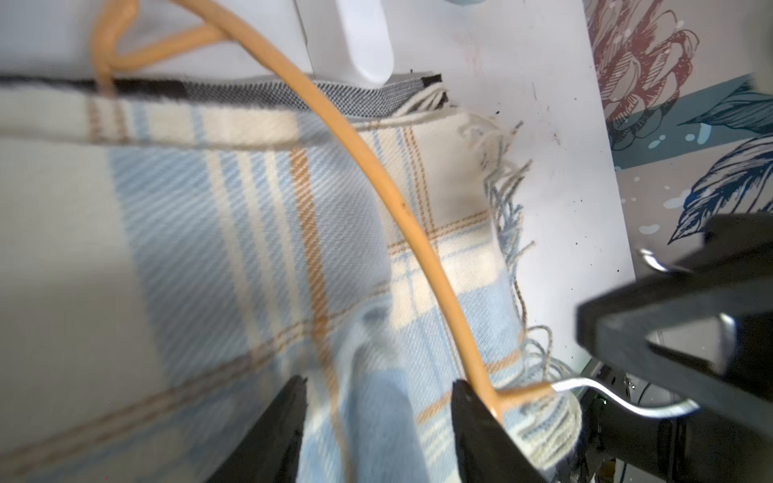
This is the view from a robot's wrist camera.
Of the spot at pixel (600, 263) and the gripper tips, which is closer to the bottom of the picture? the gripper tips
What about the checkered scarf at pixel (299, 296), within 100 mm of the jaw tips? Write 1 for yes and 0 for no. 1
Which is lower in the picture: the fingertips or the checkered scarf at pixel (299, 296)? the fingertips
